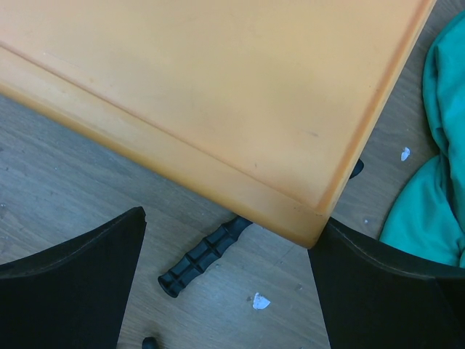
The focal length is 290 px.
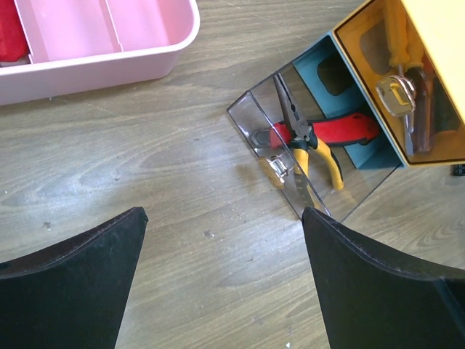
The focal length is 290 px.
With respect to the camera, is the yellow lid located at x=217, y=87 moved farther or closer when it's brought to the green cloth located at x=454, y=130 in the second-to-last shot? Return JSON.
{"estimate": "farther"}
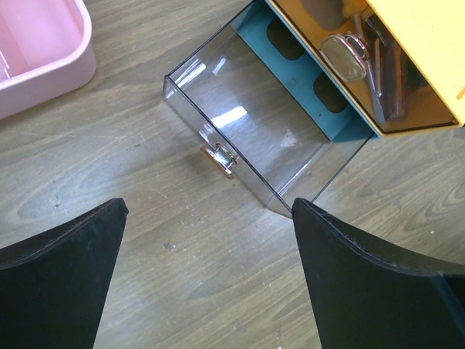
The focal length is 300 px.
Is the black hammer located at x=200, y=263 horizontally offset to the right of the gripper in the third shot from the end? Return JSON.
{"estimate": false}
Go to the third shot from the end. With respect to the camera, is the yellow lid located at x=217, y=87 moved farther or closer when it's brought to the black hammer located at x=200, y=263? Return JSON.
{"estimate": "farther"}
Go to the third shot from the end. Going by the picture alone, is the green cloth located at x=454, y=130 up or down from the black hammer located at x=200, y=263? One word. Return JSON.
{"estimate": "up"}
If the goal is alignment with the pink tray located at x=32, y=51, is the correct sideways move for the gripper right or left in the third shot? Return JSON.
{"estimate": "left"}
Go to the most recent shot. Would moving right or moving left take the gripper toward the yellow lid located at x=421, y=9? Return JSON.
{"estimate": "right"}
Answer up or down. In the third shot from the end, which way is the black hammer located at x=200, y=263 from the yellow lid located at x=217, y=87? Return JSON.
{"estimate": "down"}
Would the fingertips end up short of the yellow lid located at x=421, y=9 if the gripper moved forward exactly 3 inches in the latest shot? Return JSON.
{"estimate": true}
